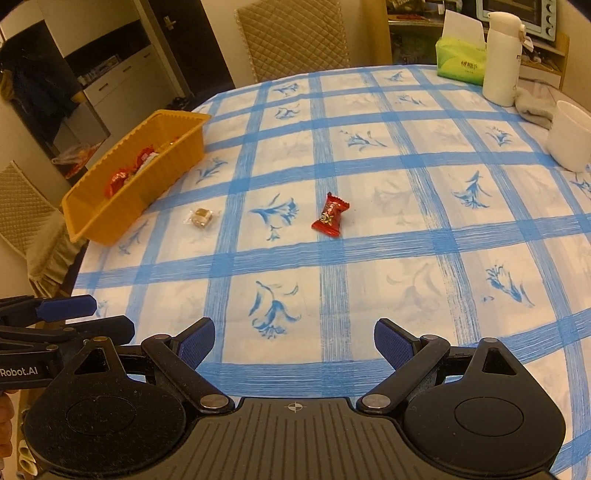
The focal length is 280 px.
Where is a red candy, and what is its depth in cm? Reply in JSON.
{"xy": [329, 222], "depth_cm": 26.7}
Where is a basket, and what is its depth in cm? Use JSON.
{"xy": [95, 217], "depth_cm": 29.3}
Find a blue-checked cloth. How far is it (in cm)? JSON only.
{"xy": [464, 239], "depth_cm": 23.4}
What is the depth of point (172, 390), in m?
0.063
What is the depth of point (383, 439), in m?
0.044
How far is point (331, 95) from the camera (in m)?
0.445
